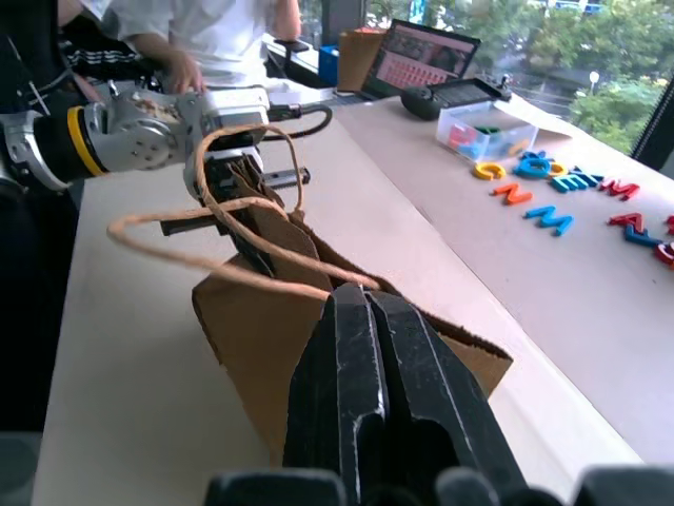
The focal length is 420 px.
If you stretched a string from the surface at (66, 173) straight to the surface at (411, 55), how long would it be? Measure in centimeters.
93.3 cm

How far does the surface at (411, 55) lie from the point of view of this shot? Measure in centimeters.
104.6 cm

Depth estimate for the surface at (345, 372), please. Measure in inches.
2.5 in

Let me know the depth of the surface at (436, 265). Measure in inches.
16.3 in

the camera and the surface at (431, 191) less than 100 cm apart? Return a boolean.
True

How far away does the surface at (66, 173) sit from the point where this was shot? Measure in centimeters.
34.0 cm

